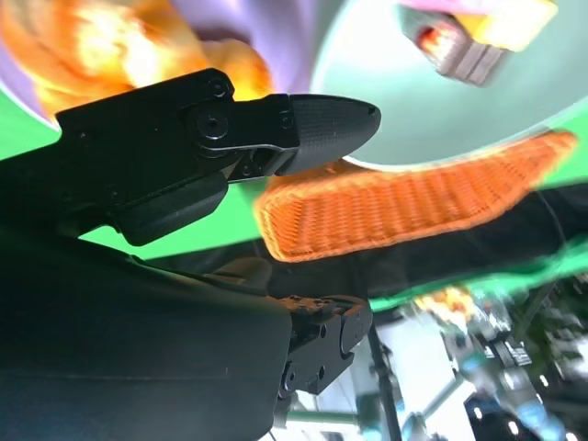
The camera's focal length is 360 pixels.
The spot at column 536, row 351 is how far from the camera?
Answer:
357.1 centimetres
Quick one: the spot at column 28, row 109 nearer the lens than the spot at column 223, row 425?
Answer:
no
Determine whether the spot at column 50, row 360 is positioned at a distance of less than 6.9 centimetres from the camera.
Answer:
yes
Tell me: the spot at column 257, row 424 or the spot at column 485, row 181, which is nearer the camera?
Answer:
the spot at column 257, row 424
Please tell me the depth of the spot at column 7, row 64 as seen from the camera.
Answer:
21.3 centimetres
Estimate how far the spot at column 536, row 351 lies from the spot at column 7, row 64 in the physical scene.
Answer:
446.2 centimetres
